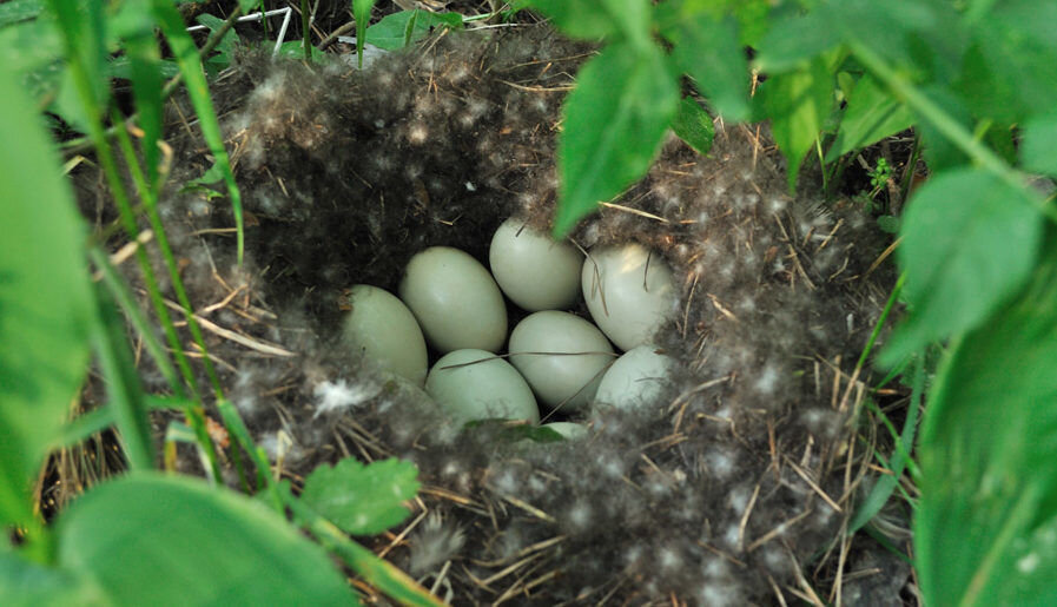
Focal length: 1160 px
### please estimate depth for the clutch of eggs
around 52.9 cm

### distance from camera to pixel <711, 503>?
around 38.4 cm

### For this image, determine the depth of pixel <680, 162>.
around 49.3 cm

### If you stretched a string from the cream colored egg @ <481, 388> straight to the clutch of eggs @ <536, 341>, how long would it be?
around 4.6 cm

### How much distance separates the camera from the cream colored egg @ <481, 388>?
around 49.5 cm

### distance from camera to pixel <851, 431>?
around 38.7 cm

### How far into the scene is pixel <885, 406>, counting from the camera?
around 41.4 cm

